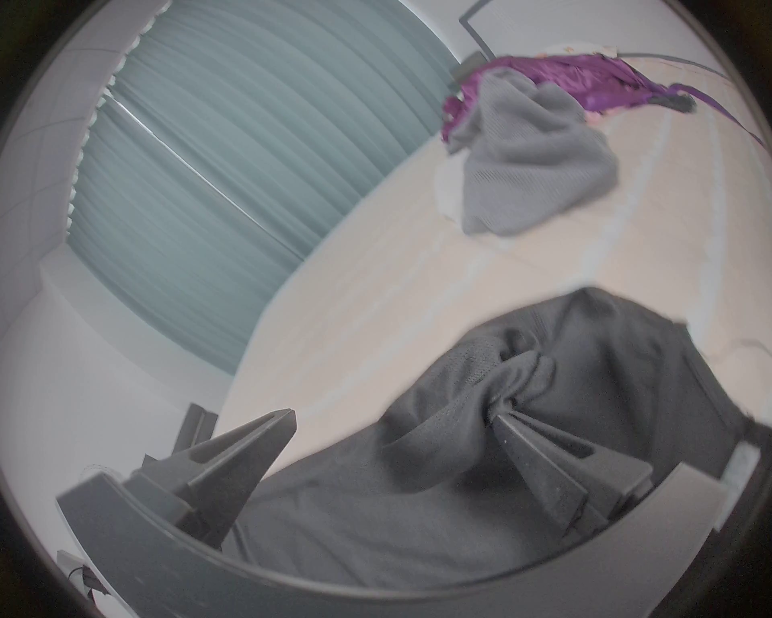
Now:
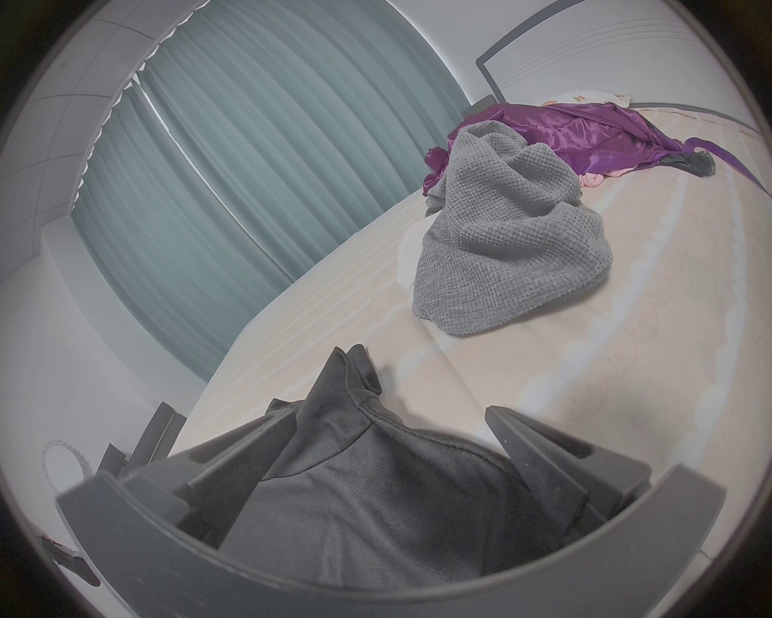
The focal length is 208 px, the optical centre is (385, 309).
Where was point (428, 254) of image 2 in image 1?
[472, 175]
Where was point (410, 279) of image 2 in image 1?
[452, 206]
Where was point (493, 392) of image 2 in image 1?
[560, 264]
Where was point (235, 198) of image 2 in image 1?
[233, 186]
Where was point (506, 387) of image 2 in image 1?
[568, 256]
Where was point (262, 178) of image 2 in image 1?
[257, 162]
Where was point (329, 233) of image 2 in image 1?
[333, 205]
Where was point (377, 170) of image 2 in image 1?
[372, 136]
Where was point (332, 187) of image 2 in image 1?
[330, 159]
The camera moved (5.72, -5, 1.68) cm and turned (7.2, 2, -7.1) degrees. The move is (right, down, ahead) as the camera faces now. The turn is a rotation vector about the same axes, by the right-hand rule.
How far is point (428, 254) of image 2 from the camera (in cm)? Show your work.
Same point in image 1: (472, 175)
Lens distortion: too large to triangulate
Estimated depth ≈ 18.0 cm
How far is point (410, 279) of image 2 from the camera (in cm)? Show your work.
Same point in image 1: (452, 206)
Lens distortion: too large to triangulate
Estimated depth ≈ 22.8 cm
